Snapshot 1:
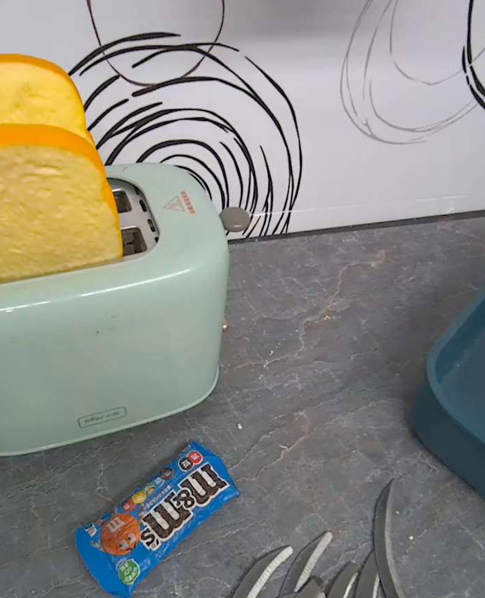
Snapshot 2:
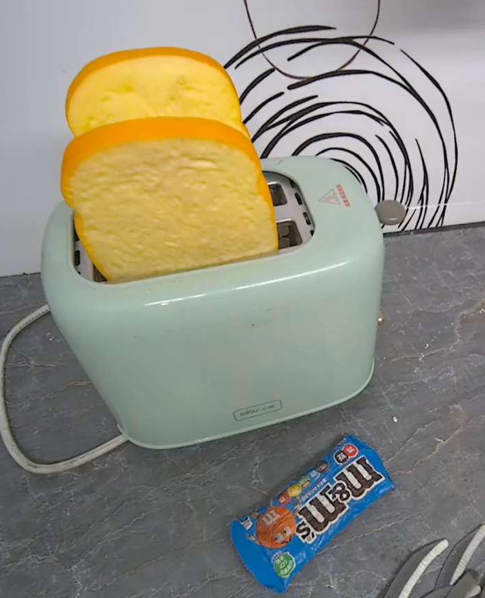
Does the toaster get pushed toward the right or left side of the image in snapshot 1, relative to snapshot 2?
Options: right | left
left
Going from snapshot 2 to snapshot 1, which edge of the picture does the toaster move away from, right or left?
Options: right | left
right
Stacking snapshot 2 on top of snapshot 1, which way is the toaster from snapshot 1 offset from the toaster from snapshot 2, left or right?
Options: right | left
left
